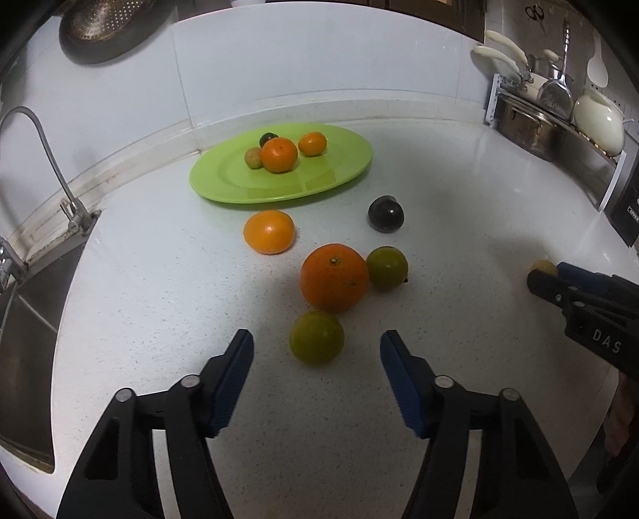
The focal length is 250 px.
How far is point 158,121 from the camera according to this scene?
283mm

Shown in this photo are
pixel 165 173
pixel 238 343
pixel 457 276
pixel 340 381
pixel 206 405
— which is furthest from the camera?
pixel 165 173

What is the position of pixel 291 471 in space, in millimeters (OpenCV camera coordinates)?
(-13, 100, 91)

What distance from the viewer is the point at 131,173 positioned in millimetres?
311

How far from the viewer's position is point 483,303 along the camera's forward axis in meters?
0.145

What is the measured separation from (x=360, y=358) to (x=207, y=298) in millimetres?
110

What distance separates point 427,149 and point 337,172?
18.4 centimetres

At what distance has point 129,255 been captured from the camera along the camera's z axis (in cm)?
19.4

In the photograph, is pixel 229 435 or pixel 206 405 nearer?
pixel 206 405

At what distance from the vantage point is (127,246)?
0.204m

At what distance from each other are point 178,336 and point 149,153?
0.347 metres

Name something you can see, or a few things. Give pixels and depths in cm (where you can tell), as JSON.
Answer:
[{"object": "dish rack", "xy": [559, 119]}, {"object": "tap", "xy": [52, 161]}, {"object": "dark plum", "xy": [385, 214], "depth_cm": 17.8}, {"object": "sink", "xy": [24, 319]}, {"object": "green plate", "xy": [224, 184], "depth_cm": 23.5}, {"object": "colander", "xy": [104, 28]}]

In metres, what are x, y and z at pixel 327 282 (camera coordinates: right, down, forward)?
(0.006, 0.006, 0.129)

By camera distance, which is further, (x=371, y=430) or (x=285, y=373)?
(x=285, y=373)

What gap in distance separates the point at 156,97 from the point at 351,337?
0.429m

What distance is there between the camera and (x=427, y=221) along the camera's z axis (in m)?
0.201

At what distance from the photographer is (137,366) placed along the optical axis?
125 millimetres

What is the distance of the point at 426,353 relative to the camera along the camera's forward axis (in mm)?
128
